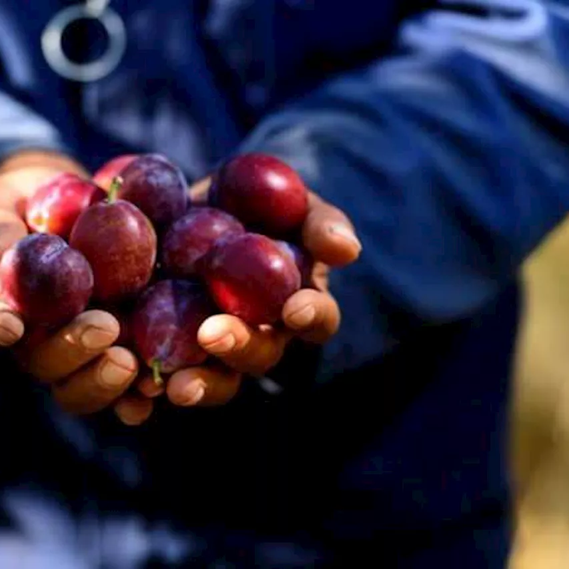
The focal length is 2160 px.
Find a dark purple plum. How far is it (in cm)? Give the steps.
Pixel: (171, 325)
Edges: (157, 381), (181, 280)
Size in pixels = sqrt((181 - 157)**2 + (381 - 280)**2) = 104 px
True size ~ 4.6 cm
Distance from the camera = focal length * true size / size in pixels = 2160 * 4.6 / 104 = 95.5 cm
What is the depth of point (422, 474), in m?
1.122
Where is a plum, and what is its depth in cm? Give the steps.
Pixel: (117, 247)
Edges: (111, 185), (127, 297)
Size in pixels = sqrt((127 - 111)**2 + (297 - 185)**2) = 113 px
True size ~ 5.0 cm
Distance from the camera = focal length * true size / size in pixels = 2160 * 5.0 / 113 = 95.6 cm
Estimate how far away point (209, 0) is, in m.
1.095
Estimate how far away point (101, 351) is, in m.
0.931
